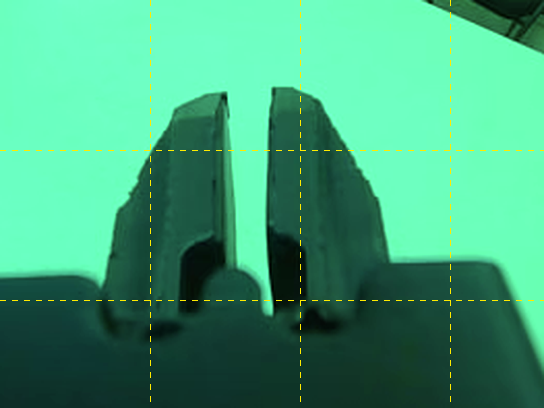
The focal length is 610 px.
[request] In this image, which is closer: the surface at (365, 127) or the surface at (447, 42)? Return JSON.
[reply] {"value": "surface at (365, 127)"}
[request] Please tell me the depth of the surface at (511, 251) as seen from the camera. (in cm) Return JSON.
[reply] {"value_cm": 31.4}
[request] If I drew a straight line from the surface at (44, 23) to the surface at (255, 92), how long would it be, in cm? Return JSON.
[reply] {"value_cm": 12.7}
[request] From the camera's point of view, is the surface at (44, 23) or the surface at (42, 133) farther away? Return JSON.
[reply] {"value": "surface at (44, 23)"}
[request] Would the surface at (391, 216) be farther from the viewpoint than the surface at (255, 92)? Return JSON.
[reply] {"value": false}
